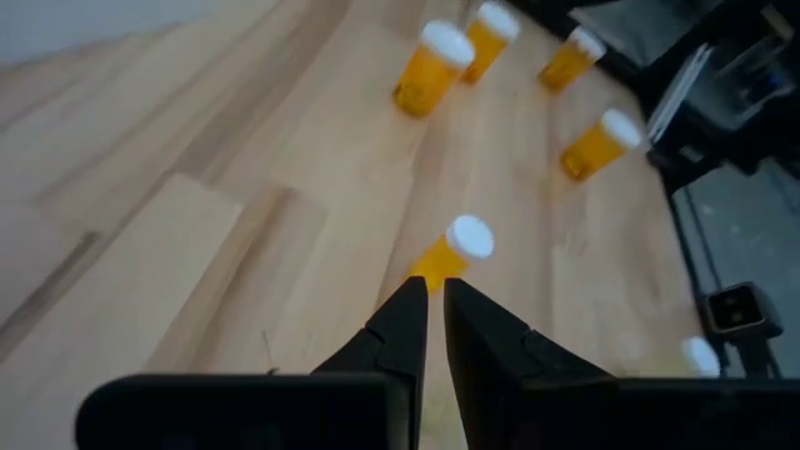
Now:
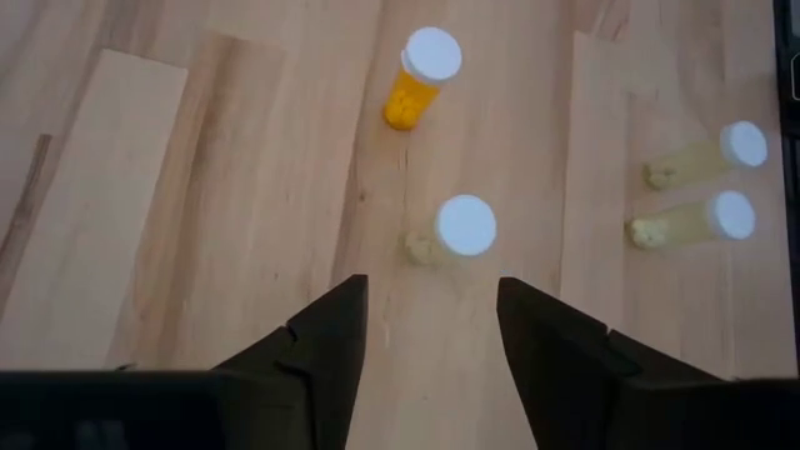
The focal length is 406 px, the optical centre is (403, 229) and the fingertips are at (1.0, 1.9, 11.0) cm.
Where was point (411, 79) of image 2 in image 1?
[450, 252]
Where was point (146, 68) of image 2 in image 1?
[208, 196]
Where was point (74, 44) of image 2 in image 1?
[151, 165]
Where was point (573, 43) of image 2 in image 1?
[552, 254]
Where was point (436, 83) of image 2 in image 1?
[470, 258]
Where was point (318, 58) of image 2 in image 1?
[355, 221]
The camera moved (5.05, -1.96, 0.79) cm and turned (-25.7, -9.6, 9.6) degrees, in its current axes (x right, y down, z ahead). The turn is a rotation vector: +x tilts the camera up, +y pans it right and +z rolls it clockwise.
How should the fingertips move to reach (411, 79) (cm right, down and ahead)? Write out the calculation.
Match in image 1: (450, 252)
Lens distortion: small
Corrected for the turn = (450, 252) rotated by (25.7, 9.6, -9.6) degrees = (516, 43)
Shift in x = 516 - 411 = 105 px
Pixels from centre = 516 - 403 = 113 px
Depth = (focal length × move right - pixels from centre × move ahead) / shift = (406 × 5.05 - 113 × 0.79) / 105 = (2050.3 - 89.27) / 105 = 1961.03 / 105 = 18.7 cm
Right of the camera = (x - centre x) × depth / focal length = (411 - 403) × 18.7 / 406 = 0.4 cm
Down from the camera = (y - centre y) × depth / focal length = (79 - 229) × 18.7 / 406 = -6.9 cm
Offset = (right, down, depth) - fingertips = (0.4, -6.9, 18.7) - (1.0, 1.9, 11.0) = (-0.6, -8.8, 7.7) cm
Between the fingers? no
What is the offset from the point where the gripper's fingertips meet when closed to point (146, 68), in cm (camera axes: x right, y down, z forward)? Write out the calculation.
Match in image 1: (208, 196)
Lens distortion: small
Corrected for the turn = (208, 196) rotated by (25.7, 9.6, -9.6) degrees = (249, 34)
Shift in x = 249 - 146 = 103 px
Pixels from centre = 249 - 403 = -154 px
Depth = (focal length × move right - pixels from centre × move ahead) / shift = (406 × 5.05 - (-154) × 0.79) / 103 = (2050.3 - (-121.66)) / 103 = 2171.96 / 103 = 21.1 cm
Right of the camera ≈ -13.5 cm
Down from the camera ≈ -8.5 cm
Offset = (right, down, depth) - fingertips = (-13.5, -8.5, 21.1) - (1.0, 1.9, 11.0) = (-14.5, -10.4, 10.1) cm
Between the fingers? no
